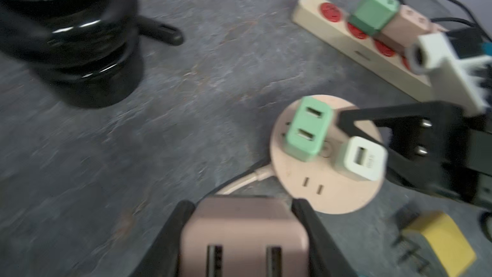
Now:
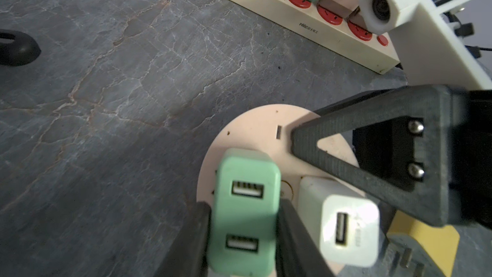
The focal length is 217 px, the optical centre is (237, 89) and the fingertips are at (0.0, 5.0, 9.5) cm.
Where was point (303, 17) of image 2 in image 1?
[358, 46]
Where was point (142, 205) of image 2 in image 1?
[223, 141]
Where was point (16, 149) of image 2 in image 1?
[165, 90]
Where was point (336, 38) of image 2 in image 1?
[386, 67]
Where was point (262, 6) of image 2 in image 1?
[324, 33]
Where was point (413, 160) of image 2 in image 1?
[419, 143]
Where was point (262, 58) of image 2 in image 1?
[318, 72]
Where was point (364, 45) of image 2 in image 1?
[412, 78]
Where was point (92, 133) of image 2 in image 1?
[201, 92]
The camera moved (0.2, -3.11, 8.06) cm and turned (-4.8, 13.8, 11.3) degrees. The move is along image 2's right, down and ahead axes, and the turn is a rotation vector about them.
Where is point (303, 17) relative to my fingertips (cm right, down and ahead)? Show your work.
In image 1: (358, 46)
Lens distortion: small, but non-square pixels can throw off triangulation
Estimated depth ≈ 25.4 cm
Right of the camera ≈ 7.7 cm
Down from the camera ≈ -7.8 cm
From the fingertips = (right, down, depth) − fingertips = (7.7, -7.8, 25.4) − (0.0, 5.0, 9.5) = (7.7, -12.8, 15.9) cm
Between the fingers? no
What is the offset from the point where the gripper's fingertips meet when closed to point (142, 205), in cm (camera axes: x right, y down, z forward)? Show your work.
In image 1: (223, 141)
Lens distortion: small
Corrected for the turn = (223, 141) rotated by (4.8, -13.8, -11.3) degrees = (179, 131)
Shift in y = 131 − 205 = -74 px
Pixels from centre = 131 − 89 = 42 px
Depth = (focal length × move down − pixels from centre × move ahead) ÷ shift = (217 × (-3.11) − 42 × 8.06) ÷ (-74) = (-674.87 − 338.52) ÷ (-74) = -1013.39 ÷ (-74) = 13.7 cm
Right of the camera ≈ -6.0 cm
Down from the camera ≈ 6.8 cm
From the fingertips = (right, down, depth) − fingertips = (-6.0, 6.8, 13.7) − (0.0, 5.0, 9.5) = (-6.0, 1.8, 4.2) cm
Between the fingers? no
